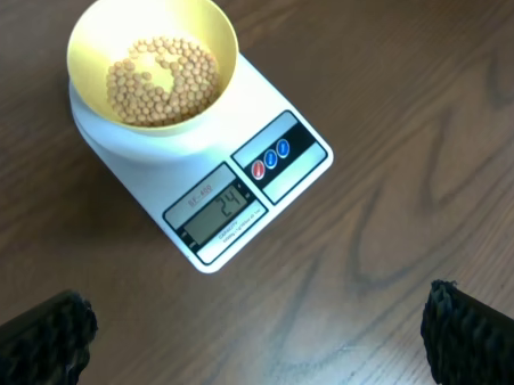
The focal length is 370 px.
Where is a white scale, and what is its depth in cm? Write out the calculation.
Position in the image: (212, 193)
Edge pixels: (130, 190), (259, 73)
Size in the image = √((259 − 130)² + (190 − 73)²) = 174 px
Real size ≈ 15.0 cm
Distance = focal length × real size / size in the image = 370 × 15.0 / 174 = 31.9 cm
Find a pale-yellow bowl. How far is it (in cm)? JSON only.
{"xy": [151, 9], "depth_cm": 28.9}
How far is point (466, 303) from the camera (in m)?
0.080
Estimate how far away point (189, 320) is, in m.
0.291
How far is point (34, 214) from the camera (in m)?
0.303
